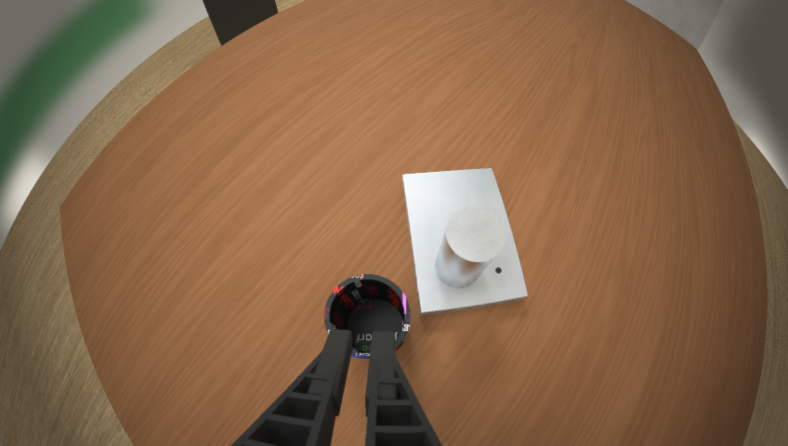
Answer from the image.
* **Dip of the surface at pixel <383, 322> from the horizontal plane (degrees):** 0
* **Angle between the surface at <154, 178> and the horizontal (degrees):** 0
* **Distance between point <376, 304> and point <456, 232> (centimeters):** 8.0
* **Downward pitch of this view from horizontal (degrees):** 63
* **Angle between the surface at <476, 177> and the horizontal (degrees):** 0
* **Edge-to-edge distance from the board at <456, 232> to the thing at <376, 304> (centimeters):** 0.9
